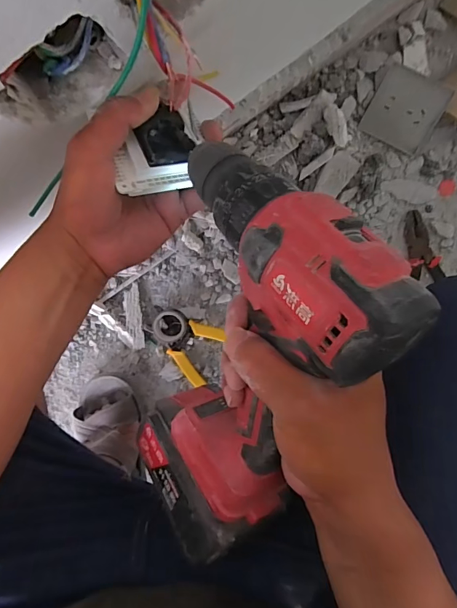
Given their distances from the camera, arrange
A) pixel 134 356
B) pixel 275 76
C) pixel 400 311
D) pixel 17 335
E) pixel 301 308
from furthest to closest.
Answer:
pixel 134 356 > pixel 275 76 > pixel 17 335 > pixel 301 308 > pixel 400 311

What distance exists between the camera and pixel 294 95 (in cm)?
52.2

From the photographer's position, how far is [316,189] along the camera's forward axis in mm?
548

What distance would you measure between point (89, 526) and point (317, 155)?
1.597 ft

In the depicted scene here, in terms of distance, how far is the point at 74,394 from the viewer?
26.01 inches

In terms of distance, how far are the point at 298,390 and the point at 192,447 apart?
11.2 centimetres

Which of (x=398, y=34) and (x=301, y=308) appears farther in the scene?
(x=398, y=34)

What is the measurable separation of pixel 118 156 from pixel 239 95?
25.7 cm

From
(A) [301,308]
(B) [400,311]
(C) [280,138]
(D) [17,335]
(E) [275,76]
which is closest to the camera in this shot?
(B) [400,311]

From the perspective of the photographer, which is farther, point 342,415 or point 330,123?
point 330,123

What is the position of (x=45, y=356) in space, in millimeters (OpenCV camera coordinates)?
(-122, 35, 267)

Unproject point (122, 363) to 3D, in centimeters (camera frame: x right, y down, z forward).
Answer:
(-16.8, 9.5, 64.0)

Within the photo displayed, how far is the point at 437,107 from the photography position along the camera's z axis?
50.2cm

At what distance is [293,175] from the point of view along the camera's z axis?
543mm

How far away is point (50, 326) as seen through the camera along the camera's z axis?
0.267 meters

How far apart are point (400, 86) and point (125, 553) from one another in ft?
1.921

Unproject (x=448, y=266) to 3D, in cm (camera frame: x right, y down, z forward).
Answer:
(31.2, -5.3, 57.1)

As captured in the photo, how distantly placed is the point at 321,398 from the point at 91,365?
20.83 inches

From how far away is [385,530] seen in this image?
201 millimetres

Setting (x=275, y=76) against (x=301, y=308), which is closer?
(x=301, y=308)

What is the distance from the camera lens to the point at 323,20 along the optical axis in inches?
17.32

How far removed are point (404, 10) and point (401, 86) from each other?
0.304 feet

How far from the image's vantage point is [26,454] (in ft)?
0.996
